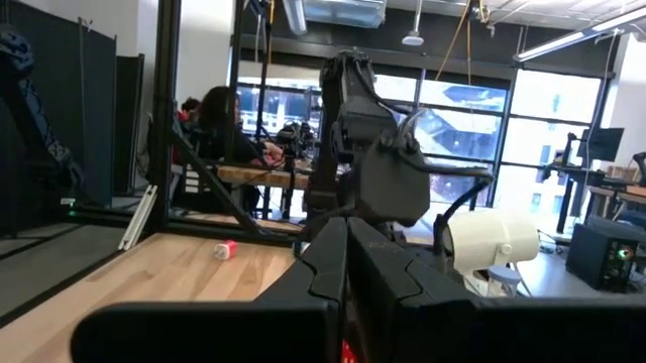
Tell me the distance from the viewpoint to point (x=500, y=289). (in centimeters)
Approximately 48.4 centimeters.
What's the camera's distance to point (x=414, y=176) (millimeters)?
Roughly 269 millimeters.
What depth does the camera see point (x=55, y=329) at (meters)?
It's about 0.389 meters away.
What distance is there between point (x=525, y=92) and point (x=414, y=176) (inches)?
Straight line: 179.0 inches.
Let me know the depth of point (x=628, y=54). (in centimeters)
Depth: 366.7 centimeters.
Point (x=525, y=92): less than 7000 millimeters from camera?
Yes.
